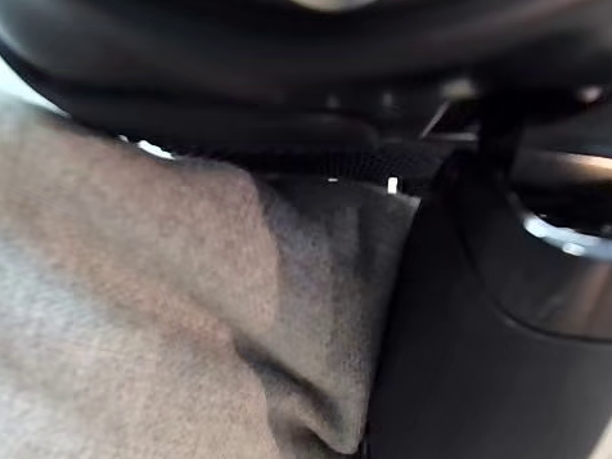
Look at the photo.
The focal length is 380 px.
Prompt: Give me the depth of pixel (66, 183).
Response: 7 centimeters

Prompt: What's the depth to pixel (210, 409)?
Response: 7 centimeters

Prompt: How far is pixel (345, 415) from me, looking through this camera?
Response: 7 centimeters

Prompt: Please compute the straight-line distance between pixel (345, 415) and pixel (62, 417).
Response: 5 centimeters

Prompt: please estimate depth for pixel (201, 198)
Response: 7 centimeters

